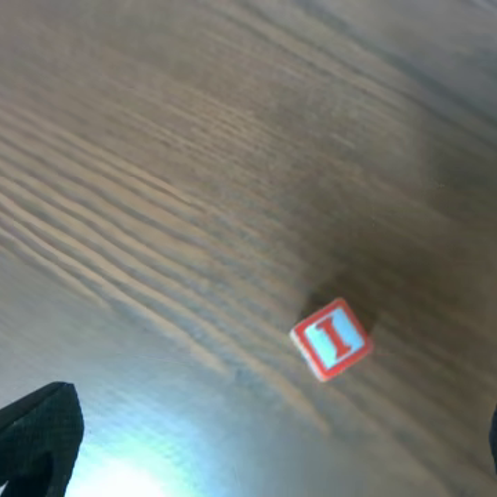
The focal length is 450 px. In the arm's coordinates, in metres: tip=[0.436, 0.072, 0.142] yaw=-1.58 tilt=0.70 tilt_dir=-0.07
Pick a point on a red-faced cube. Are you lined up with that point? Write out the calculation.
Red-faced cube: at (329, 336)
Spot straight below the gripper: (265, 377)
Error right in the image ≈ 0.030 m
Error up in the image ≈ 0.021 m
Image right, in the arm's axes = (cos(yaw), sin(yaw)) = (cos(-1.58), sin(-1.58)) = (-0.009, -1.000)
Image up, in the arm's axes = (-sin(yaw), cos(yaw)) = (1.000, -0.009)
Move = error right · image right + error up · image up = 0.030 · (-0.009, -1.000) + 0.021 · (1.000, -0.009) = (0.021, -0.030) m
New position = tip + move = (0.436, 0.072) + (0.021, -0.030) = (0.457, 0.042) m
Distance to move = √(0.021² + (-0.030)²) = 0.037 m
Lined up (within 0.02 m)? 0.037 ≥ 0.02, so no
